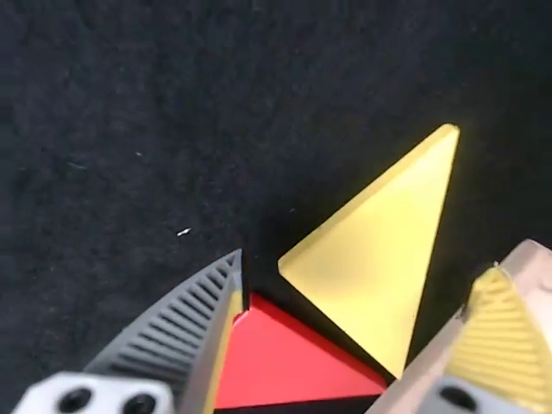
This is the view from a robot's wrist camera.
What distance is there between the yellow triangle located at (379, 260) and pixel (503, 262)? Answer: The direct distance between the yellow triangle located at (379, 260) and pixel (503, 262) works out to 44 millimeters.
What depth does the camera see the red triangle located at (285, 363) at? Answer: The red triangle located at (285, 363) has a depth from the camera of 148 millimeters.
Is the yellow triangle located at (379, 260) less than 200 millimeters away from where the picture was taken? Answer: yes
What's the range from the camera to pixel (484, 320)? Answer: The range from the camera to pixel (484, 320) is 90 millimeters.
